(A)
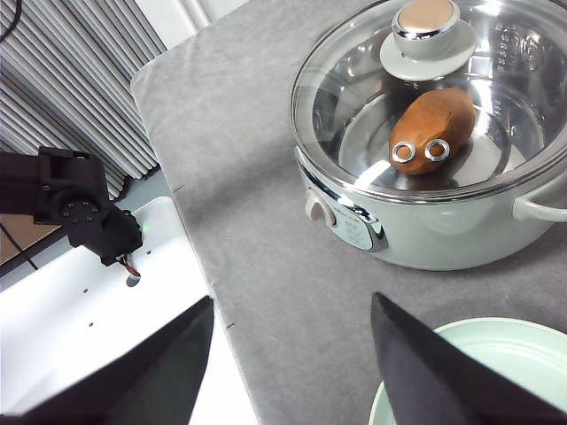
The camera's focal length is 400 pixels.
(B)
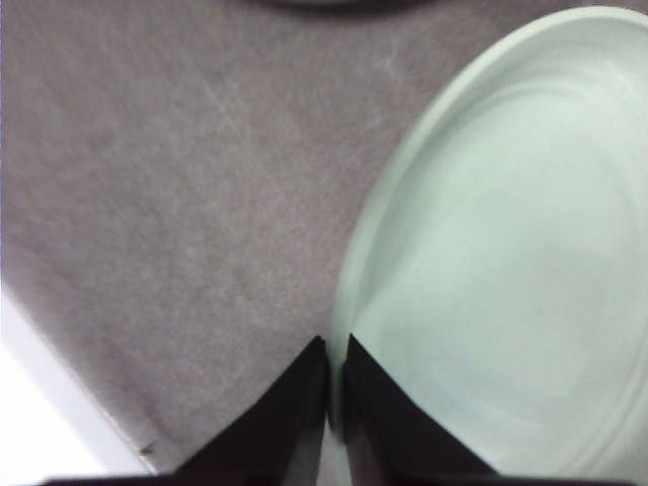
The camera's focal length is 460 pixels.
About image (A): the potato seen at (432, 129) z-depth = 0.347 metres
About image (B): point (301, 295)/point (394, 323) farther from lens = point (301, 295)
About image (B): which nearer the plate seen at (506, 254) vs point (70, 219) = the plate seen at (506, 254)
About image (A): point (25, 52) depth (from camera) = 1.266 metres
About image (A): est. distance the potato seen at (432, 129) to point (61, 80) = 1.423 metres
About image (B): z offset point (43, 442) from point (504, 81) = 0.106 metres
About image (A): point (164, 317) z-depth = 0.457 metres
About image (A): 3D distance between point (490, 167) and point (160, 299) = 0.382 metres
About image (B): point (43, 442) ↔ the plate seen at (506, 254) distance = 0.246 metres
